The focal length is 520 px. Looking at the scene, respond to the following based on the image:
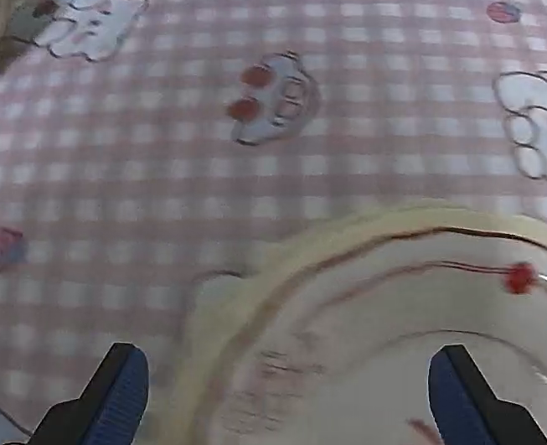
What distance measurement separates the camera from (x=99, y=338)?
9.12 inches

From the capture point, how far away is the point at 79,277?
0.809 feet

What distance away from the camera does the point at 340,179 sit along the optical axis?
0.841ft

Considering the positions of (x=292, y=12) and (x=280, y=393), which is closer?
(x=280, y=393)

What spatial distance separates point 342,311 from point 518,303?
6.8 centimetres

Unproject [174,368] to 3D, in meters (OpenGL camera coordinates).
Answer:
(-0.044, -0.065, -0.223)

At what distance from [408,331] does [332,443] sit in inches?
2.00

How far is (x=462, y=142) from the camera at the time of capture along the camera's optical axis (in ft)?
0.851

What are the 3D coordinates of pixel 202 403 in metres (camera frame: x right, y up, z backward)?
(-0.025, -0.062, -0.170)

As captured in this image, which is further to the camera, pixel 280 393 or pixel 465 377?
pixel 280 393

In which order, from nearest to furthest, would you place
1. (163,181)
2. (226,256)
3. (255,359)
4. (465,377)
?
(465,377), (255,359), (226,256), (163,181)

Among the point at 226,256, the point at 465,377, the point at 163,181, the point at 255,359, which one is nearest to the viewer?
the point at 465,377

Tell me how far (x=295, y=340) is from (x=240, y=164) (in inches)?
4.66

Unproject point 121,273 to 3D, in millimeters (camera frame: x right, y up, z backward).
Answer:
(-74, -25, -245)

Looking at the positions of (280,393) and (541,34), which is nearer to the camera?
(280,393)

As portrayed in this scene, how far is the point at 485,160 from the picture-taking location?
0.253 m

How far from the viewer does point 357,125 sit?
0.270 m

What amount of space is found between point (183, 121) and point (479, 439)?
23.8cm

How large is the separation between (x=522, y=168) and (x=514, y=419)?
0.197m

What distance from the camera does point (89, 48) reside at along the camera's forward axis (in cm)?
32.1

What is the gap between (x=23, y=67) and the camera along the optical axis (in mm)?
322

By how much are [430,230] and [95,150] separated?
0.192 metres

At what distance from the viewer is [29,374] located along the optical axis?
0.227 meters
